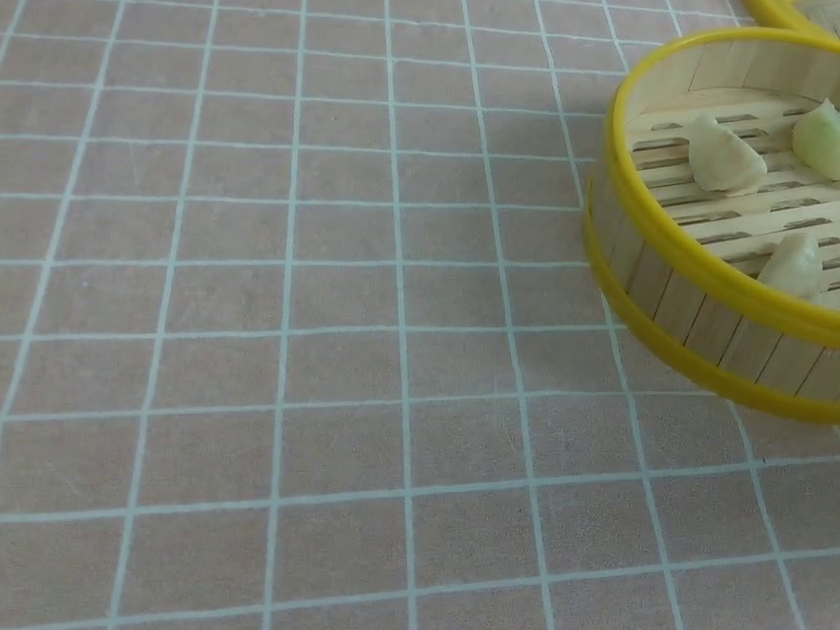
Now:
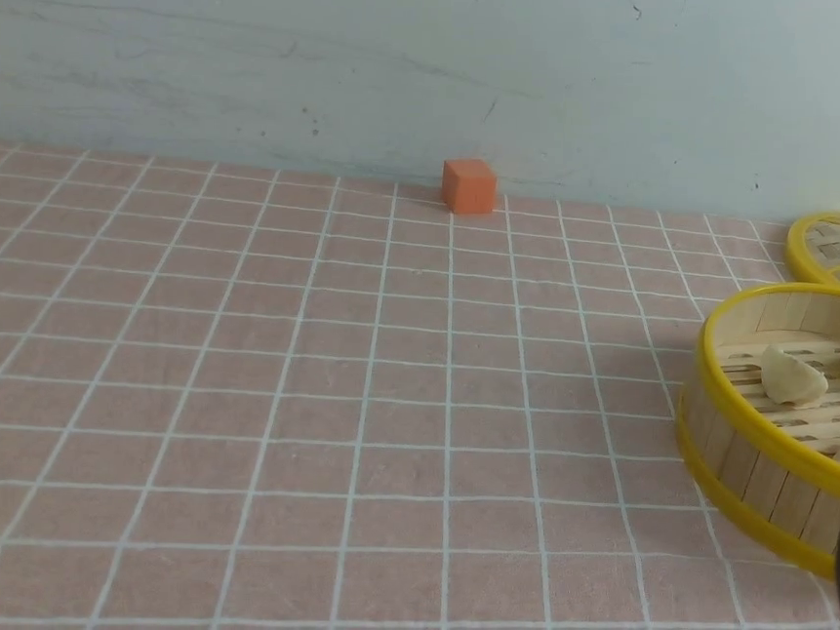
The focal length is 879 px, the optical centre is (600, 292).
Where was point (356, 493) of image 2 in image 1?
[166, 332]
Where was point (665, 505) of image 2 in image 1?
[563, 324]
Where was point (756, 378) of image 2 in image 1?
[683, 157]
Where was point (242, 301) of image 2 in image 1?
[21, 64]
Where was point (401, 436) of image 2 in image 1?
[229, 249]
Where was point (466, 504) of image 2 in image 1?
[310, 339]
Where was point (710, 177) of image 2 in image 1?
out of view
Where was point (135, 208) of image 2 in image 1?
out of view
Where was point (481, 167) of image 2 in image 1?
out of view
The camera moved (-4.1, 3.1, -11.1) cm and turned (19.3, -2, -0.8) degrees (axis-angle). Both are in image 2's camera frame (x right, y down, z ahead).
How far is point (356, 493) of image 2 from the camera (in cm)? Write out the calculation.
Same point in image 1: (166, 332)
Lens distortion: small
With the camera's turn undone = (166, 332) rotated by (-19.3, 2, 0.8) degrees = (170, 635)
Shift in x = 170 - 356 = -186 px
Pixels from centre = 170 - 600 = -430 px
Depth = (focal length * move right - pixels from centre * move ahead) / shift = (879 * (-4.1) - (-430) * (-11.1)) / (-186) = (-3603.9 - 4773) / (-186) = -8376.9 / (-186) = 45.0 cm
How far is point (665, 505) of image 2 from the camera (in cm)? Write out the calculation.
Same point in image 1: (563, 324)
Lens distortion: small
With the camera's turn undone = (563, 324) rotated by (-19.3, 2, 0.8) degrees = (590, 636)
Shift in y = 636 - 505 = 131 px
Pixels from centre = 636 - 292 = 344 px
Depth = (focal length * move down - pixels from centre * move ahead) / shift = (879 * 3.1 - 344 * (-11.1)) / 131 = (2724.9 - (-3818.4)) / 131 = 6543.3 / 131 = 49.9 cm
